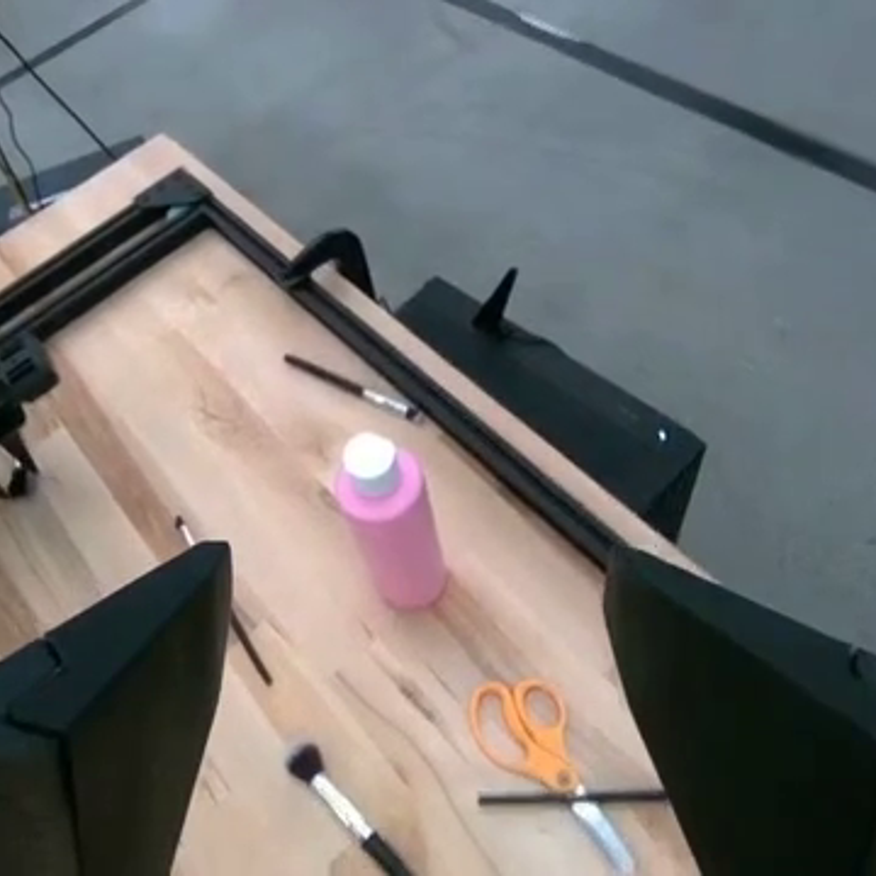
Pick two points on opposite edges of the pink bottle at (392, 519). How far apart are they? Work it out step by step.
Real size ≈ 4.6 cm
Opposite edges: (353, 529), (431, 510)
Size in the image = √((431 − 353)² + (529 − 510)²) = 80 px
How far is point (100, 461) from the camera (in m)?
0.66
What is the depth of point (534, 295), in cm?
181.3
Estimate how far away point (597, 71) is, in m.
2.20
